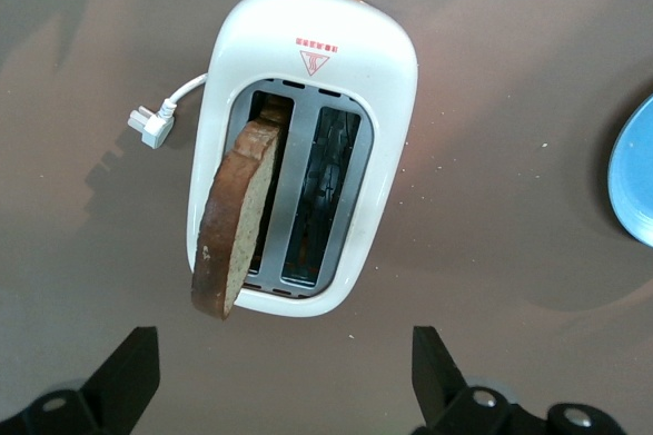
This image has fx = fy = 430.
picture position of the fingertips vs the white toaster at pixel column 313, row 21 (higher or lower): lower
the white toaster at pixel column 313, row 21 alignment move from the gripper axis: right by 0.010 metres / up by 0.139 metres
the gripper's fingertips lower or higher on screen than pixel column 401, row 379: higher
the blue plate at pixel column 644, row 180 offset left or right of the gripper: right by 0.339 metres
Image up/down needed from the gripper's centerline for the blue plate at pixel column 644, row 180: up
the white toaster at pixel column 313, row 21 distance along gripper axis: 0.087 metres
